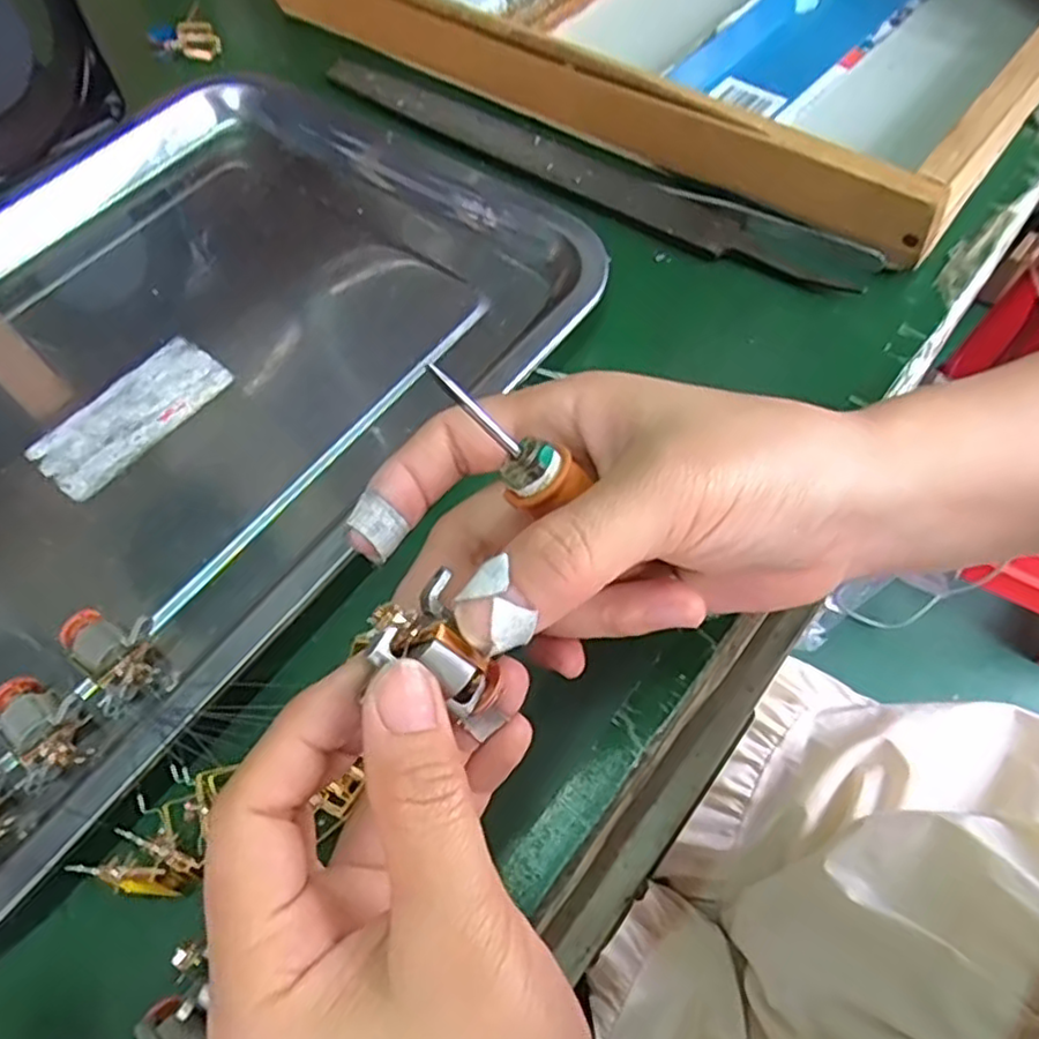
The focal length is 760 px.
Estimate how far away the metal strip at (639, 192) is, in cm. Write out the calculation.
Opposite edges: (329, 80), (873, 279)
True size ≈ 28.5 cm
Apparent size = √((873 - 329)² + (279 - 80)²) = 579 px
Depth = focal length × true size / apparent size = 760 × 28.5 / 579 = 37.4 cm
